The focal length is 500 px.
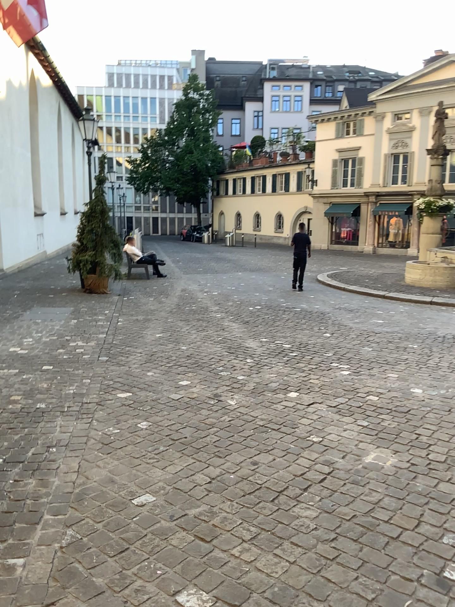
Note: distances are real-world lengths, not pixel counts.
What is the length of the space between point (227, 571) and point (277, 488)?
70 centimetres

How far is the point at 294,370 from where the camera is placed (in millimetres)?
4812

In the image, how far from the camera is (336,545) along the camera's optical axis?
6.86ft

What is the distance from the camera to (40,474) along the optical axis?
8.81 ft

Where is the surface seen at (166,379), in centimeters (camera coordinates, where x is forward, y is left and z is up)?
(449, 54, -73)

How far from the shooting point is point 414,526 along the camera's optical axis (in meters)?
2.23

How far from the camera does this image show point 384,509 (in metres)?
2.37

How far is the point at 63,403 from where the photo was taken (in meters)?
3.82

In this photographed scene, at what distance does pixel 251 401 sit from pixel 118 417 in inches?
40.8

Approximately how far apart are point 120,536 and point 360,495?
1.17 metres

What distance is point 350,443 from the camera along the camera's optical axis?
3135 mm

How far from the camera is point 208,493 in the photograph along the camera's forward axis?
2.50 meters

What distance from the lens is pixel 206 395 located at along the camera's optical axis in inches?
160

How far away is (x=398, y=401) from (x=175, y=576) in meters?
2.57

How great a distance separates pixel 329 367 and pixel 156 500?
2.81 meters

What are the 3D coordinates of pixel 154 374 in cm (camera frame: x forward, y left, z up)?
(462, 66, -71)

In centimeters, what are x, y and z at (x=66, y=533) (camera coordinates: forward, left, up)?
(215, 68, -101)
